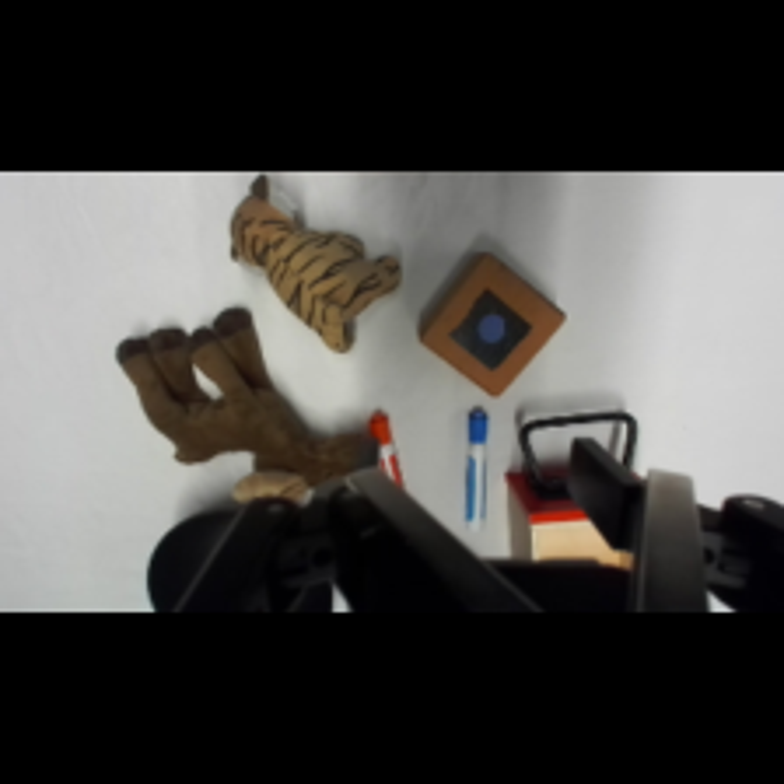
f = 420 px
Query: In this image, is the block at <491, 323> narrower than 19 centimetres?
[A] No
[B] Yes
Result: B
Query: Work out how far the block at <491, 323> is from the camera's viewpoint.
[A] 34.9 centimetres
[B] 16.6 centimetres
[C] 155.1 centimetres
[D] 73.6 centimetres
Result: A
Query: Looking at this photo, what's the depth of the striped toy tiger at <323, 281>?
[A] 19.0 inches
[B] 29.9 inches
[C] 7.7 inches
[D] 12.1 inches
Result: D
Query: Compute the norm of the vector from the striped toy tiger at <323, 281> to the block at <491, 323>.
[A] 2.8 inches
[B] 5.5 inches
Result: B
